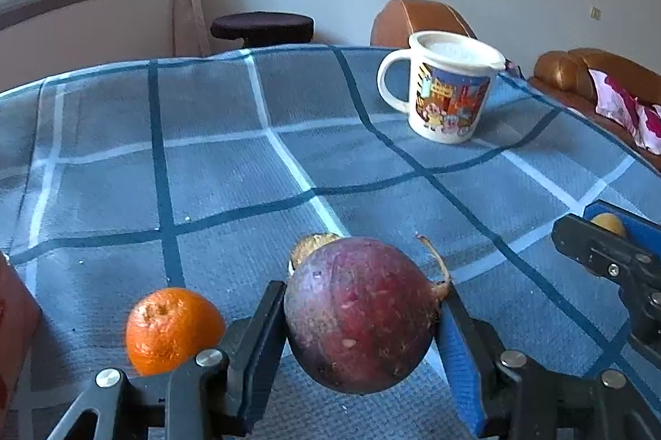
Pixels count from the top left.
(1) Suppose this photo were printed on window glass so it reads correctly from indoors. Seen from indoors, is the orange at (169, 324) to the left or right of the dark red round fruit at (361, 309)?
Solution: left
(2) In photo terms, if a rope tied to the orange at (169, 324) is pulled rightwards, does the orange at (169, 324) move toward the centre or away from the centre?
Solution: toward the centre
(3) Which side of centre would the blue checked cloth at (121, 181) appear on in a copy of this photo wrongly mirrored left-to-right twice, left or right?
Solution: left
